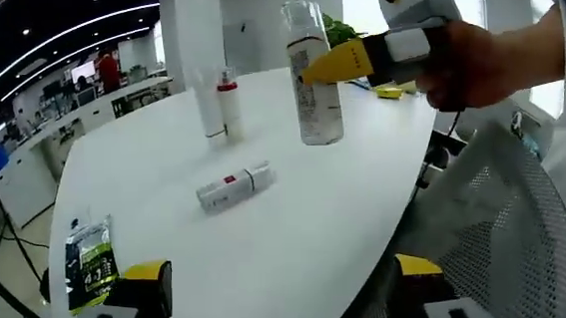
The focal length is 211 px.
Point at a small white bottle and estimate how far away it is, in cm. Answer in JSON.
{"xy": [235, 190], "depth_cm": 29.4}
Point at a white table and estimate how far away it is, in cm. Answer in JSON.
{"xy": [348, 202], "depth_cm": 28.3}
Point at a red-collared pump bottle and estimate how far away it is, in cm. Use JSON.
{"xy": [231, 103], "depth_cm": 40.1}
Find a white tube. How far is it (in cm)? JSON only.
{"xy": [211, 103], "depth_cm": 38.2}
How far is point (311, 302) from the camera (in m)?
0.17
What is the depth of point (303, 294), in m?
0.18
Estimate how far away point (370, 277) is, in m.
0.19
